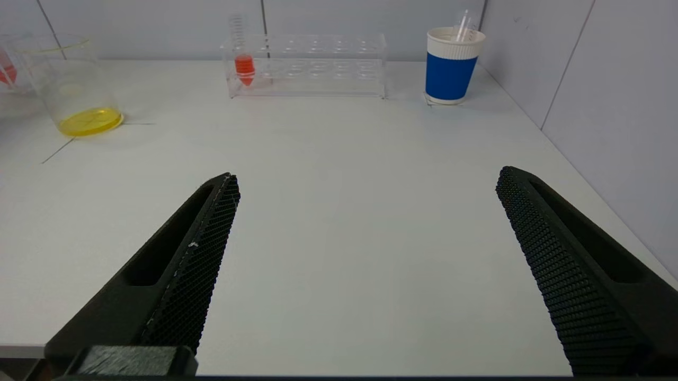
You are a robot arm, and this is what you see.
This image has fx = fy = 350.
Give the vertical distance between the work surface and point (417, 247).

around 0.0 cm

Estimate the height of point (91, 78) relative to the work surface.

around 6.5 cm

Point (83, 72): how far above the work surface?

around 7.4 cm

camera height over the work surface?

around 21.6 cm

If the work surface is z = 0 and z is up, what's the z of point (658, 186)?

around 4.4 cm

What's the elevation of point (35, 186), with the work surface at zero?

around 0.0 cm

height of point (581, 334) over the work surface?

around 14.2 cm

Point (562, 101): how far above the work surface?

around 4.7 cm

